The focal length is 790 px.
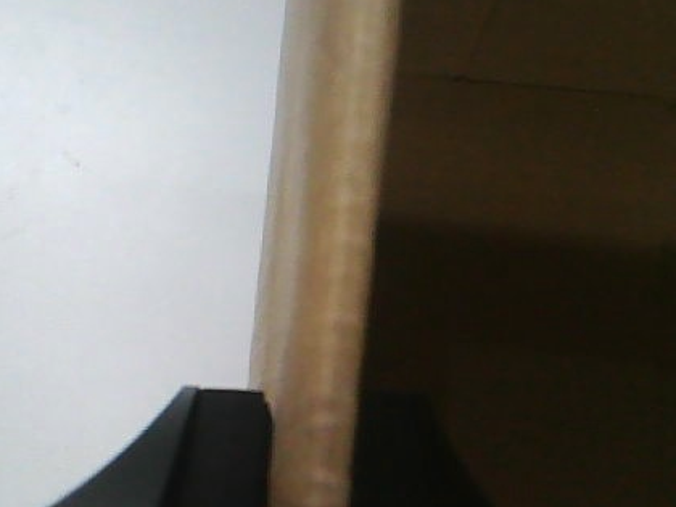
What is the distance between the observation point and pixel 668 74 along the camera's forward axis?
334mm

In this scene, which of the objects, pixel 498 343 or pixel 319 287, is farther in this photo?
pixel 498 343

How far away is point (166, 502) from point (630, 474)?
0.274 m

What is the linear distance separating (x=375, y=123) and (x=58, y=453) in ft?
1.120

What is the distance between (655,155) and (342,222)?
306mm

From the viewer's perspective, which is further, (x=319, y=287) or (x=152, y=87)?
(x=152, y=87)

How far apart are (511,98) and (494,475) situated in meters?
0.159

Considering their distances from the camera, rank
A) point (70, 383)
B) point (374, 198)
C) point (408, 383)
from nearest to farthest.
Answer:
point (374, 198) < point (408, 383) < point (70, 383)

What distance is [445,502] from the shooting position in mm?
92

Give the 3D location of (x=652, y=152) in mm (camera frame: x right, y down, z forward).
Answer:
(137, -44, 360)

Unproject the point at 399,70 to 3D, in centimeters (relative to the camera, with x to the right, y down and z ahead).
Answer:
(2.5, -7.6, 33.4)

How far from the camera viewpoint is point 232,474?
0.314 ft

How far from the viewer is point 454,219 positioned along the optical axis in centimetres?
34.4

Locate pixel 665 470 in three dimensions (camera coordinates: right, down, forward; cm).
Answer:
(12.8, 8.5, 32.1)

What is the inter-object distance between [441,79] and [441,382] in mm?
128

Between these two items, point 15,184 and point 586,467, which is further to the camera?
point 15,184

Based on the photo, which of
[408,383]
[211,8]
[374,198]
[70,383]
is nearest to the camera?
[374,198]

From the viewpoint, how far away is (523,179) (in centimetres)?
35.0

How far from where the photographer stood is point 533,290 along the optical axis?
1.101 feet

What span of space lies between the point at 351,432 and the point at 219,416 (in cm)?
2.7

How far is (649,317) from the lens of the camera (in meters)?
0.340

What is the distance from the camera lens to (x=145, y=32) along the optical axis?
1.552 ft

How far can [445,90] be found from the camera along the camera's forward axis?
0.346 meters
